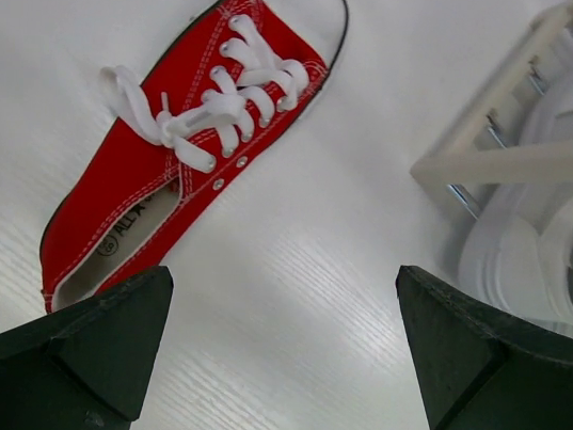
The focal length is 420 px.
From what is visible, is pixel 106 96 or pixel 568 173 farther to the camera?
pixel 106 96

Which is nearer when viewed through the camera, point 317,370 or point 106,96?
point 106,96

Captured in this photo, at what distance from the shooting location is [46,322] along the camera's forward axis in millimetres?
94

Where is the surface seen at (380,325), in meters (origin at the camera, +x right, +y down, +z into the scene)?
(0.074, 0.087, 0.322)

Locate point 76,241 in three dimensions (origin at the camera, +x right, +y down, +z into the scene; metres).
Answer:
(-0.104, 0.013, 0.209)

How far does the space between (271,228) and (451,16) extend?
22.0 centimetres

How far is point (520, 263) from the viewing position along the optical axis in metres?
0.257

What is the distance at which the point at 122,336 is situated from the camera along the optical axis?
0.368 feet

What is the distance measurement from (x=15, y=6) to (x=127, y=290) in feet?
0.725

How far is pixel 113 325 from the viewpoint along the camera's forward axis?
0.107m

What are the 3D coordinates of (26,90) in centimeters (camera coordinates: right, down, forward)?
(-15.3, -7.3, 25.0)

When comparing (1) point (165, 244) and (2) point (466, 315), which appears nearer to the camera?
(2) point (466, 315)

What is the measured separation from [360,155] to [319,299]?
111 mm

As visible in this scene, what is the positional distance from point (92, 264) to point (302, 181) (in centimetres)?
14.8

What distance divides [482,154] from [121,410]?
0.232 m

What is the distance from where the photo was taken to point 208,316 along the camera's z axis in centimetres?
28.5

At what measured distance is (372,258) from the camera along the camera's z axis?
0.318 meters

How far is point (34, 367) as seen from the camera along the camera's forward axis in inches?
2.99

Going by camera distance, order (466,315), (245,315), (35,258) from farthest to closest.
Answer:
(245,315) → (35,258) → (466,315)

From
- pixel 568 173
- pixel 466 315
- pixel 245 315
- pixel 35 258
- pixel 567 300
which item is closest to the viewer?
pixel 466 315

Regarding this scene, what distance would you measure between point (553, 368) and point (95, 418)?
0.314 feet

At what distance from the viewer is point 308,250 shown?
0.303 metres

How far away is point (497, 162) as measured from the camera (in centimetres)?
23.4
